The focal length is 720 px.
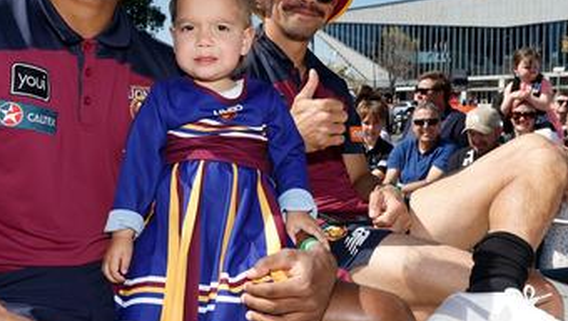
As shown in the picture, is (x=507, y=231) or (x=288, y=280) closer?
(x=288, y=280)

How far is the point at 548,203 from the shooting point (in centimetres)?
245

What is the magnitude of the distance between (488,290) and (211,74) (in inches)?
40.1

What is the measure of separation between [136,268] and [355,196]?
1318 millimetres

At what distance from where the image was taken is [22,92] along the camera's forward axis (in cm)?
179

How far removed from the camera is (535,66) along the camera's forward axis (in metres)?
7.22

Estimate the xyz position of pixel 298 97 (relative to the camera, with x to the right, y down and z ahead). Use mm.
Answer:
(47, -210, 2408)

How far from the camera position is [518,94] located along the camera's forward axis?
6.97 metres

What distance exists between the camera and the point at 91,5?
205 centimetres

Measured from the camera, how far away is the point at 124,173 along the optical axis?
6.09ft

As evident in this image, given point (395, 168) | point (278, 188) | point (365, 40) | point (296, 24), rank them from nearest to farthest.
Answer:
1. point (278, 188)
2. point (296, 24)
3. point (395, 168)
4. point (365, 40)

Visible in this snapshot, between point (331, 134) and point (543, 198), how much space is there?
2.51 ft

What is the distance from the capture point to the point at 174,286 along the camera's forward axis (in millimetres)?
1795

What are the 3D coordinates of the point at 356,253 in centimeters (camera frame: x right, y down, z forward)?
(26, 33, 261)

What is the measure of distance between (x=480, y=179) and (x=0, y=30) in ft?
5.55

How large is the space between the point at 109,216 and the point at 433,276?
1.16 metres

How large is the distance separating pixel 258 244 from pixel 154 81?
0.61m

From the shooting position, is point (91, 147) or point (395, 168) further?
point (395, 168)

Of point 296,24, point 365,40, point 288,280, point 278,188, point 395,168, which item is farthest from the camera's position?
point 365,40

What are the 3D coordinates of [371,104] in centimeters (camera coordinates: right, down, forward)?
(97, -62, 802)

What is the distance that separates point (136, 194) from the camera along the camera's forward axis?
71.8 inches

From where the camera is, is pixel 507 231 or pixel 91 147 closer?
pixel 91 147

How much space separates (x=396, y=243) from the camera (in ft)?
8.35
